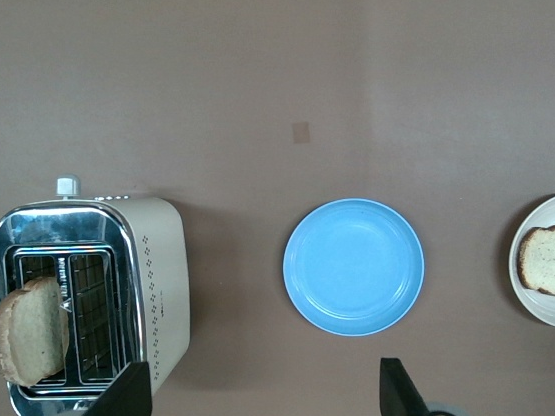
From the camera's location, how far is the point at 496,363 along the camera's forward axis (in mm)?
556

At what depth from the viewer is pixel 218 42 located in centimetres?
56.0

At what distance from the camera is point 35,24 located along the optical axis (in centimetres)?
57.8

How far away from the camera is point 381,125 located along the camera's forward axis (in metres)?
0.550

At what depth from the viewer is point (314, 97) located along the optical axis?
55.5 cm

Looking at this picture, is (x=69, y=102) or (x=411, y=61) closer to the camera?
(x=411, y=61)

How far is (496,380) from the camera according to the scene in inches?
21.94

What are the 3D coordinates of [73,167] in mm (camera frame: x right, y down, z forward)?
(-302, -60, 586)

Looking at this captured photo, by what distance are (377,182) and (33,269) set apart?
1.440 ft

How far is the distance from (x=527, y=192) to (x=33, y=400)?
0.673 m

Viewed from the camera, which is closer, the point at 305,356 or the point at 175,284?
the point at 175,284

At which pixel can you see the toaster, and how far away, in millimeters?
[149, 288], 428 millimeters

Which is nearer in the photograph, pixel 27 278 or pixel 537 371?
pixel 27 278

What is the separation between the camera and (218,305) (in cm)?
58.1

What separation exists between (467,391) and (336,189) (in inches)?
14.37

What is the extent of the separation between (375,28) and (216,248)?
387 millimetres

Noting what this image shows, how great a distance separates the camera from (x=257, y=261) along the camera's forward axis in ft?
1.882

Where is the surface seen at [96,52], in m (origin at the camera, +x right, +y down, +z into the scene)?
(-0.261, -0.224, 0.574)
